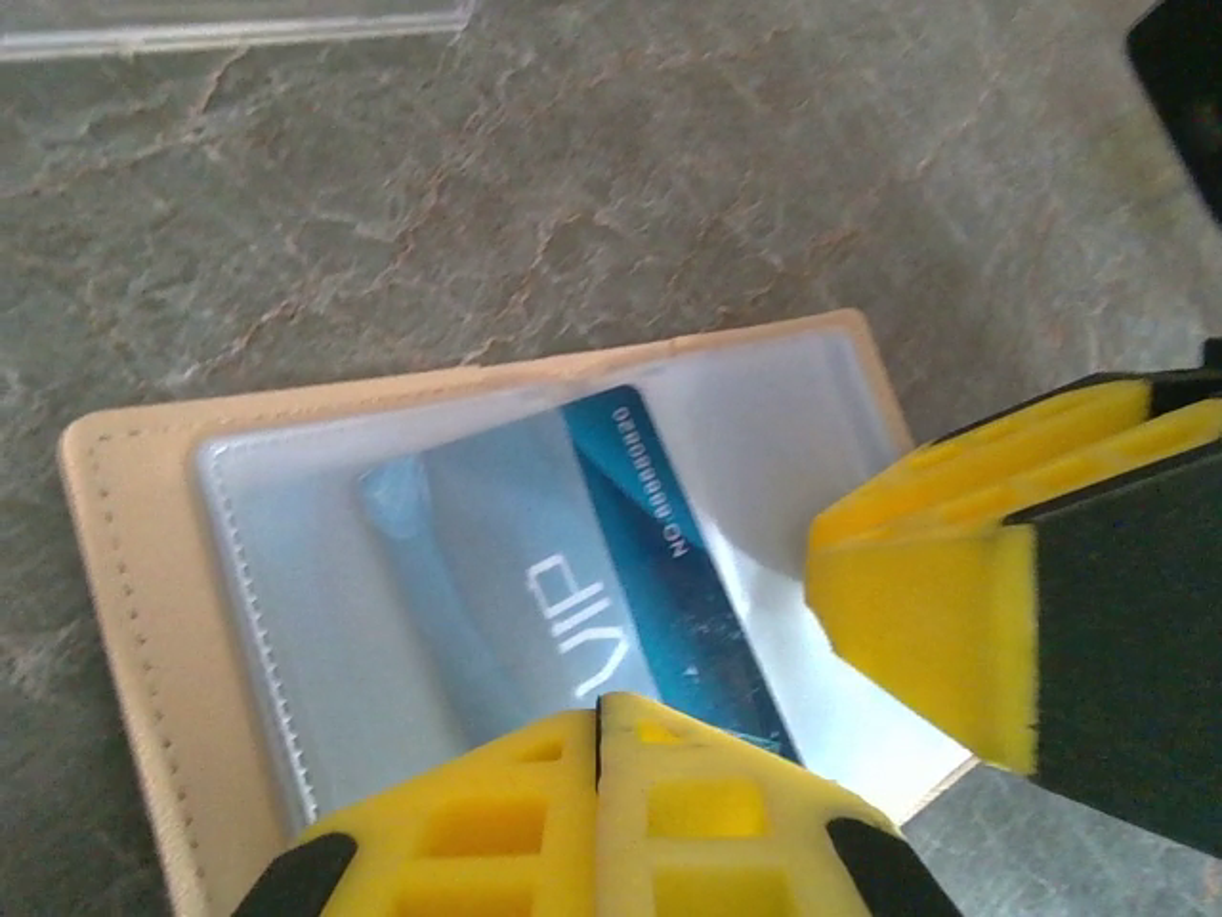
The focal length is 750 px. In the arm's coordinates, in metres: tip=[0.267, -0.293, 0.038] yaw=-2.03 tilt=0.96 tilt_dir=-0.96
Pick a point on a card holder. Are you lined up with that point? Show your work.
Card holder: pixel (125, 574)
Spot straight below the gripper: (518, 738)
Offset right in the picture ≈ -0.055 m
Offset up in the picture ≈ 0.019 m
Picture right, in the arm's axes = (cos(yaw), sin(yaw)) = (cos(-2.03), sin(-2.03)) = (-0.443, -0.896)
Picture up, in the arm's axes = (-sin(yaw), cos(yaw)) = (0.896, -0.443)
Move = offset right × picture right + offset up × picture up = -0.055 × (-0.443, -0.896) + 0.019 × (0.896, -0.443) = (0.041, 0.041) m
Goal = tip + move = (0.267, -0.293) + (0.041, 0.041) = (0.308, -0.252) m
Length of the move = √(0.041² + 0.041²) = 0.058 m
Lined up (within 0.02 m)? 0.058 ≥ 0.02, so no
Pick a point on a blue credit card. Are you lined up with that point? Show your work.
Blue credit card: pixel (573, 612)
Spot straight below the gripper: (518, 738)
Offset right in the picture ≈ 0.005 m
Offset up in the picture ≈ 0.018 m
Picture right, in the arm's axes = (cos(yaw), sin(yaw)) = (cos(-2.03), sin(-2.03)) = (-0.443, -0.896)
Picture up, in the arm's axes = (-sin(yaw), cos(yaw)) = (0.896, -0.443)
Move = offset right × picture right + offset up × picture up = 0.005 × (-0.443, -0.896) + 0.018 × (0.896, -0.443) = (0.014, -0.012) m
Goal = tip + move = (0.267, -0.293) + (0.014, -0.012) = (0.281, -0.305) m
Length of the move = √(0.014² + (-0.012)²) = 0.018 m
Lined up (within 0.02 m)? 0.018 < 0.02, so yes
